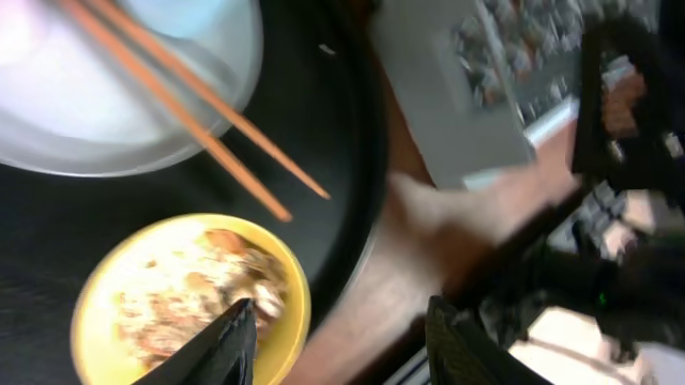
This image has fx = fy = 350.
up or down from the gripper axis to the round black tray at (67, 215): down
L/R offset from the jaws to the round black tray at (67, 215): left 16.4 centimetres
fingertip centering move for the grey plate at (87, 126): left 15.3 centimetres, up 1.7 centimetres
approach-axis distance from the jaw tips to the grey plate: 13.1 centimetres
